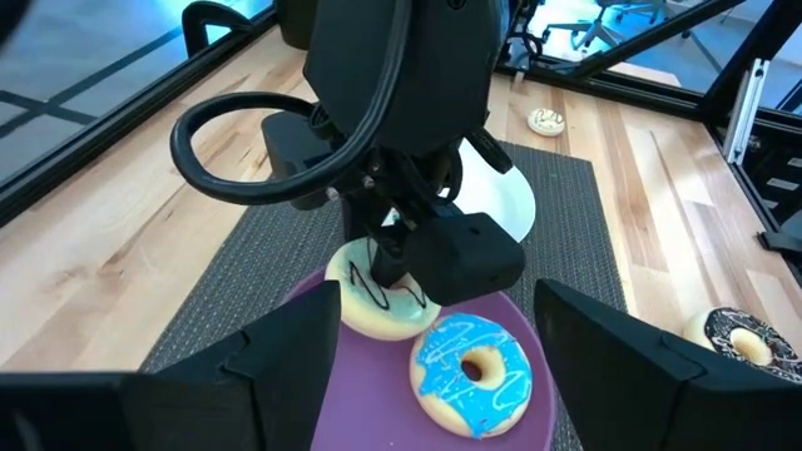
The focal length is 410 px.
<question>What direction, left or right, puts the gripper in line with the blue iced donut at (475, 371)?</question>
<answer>Right.</answer>
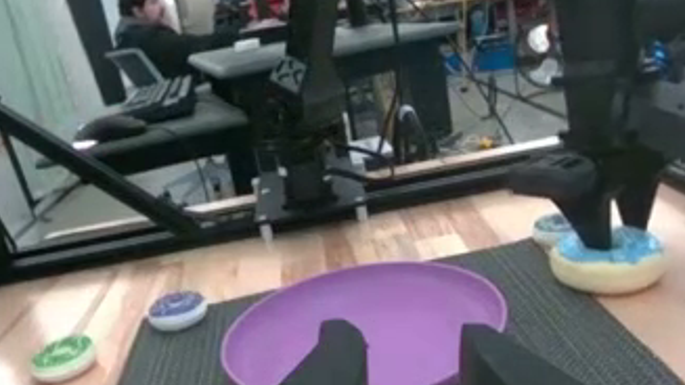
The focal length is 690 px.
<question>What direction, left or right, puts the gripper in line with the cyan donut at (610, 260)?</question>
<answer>Right.</answer>
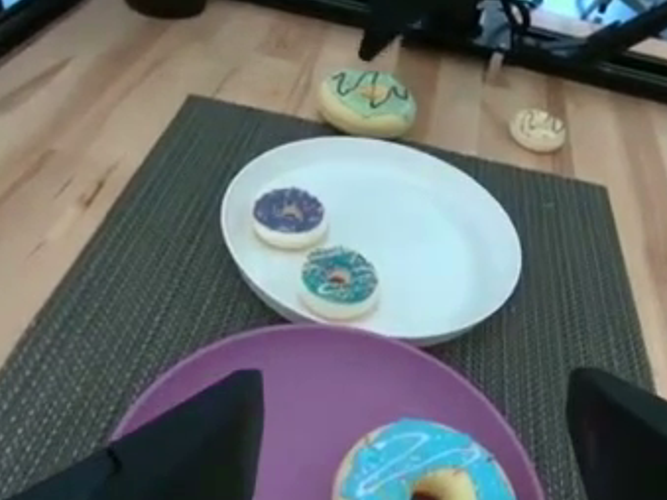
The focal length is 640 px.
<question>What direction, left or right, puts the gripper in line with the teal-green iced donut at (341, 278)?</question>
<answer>Left.</answer>
